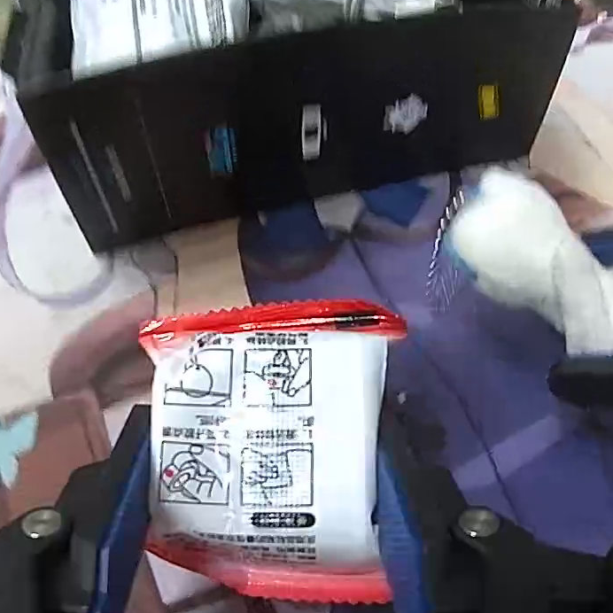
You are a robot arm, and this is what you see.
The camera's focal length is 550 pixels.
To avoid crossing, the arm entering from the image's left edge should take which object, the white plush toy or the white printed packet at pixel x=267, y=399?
the white printed packet

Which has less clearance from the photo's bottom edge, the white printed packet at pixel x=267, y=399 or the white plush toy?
the white printed packet

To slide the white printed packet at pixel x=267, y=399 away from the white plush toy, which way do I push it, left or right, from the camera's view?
left

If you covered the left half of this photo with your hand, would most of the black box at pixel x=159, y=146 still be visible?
no

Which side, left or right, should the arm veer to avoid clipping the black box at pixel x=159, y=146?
right

